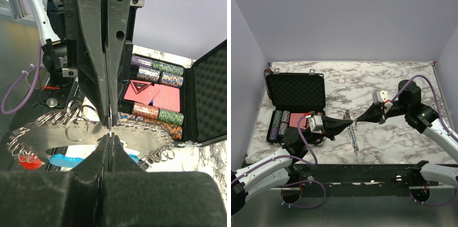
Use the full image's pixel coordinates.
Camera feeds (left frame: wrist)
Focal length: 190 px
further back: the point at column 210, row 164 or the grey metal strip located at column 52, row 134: point at column 210, row 164
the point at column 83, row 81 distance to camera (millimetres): 208
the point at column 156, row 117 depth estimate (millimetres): 494
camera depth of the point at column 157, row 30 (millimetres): 670
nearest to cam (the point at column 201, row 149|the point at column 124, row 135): point at column 124, row 135
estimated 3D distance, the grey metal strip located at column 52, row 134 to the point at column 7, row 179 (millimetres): 139
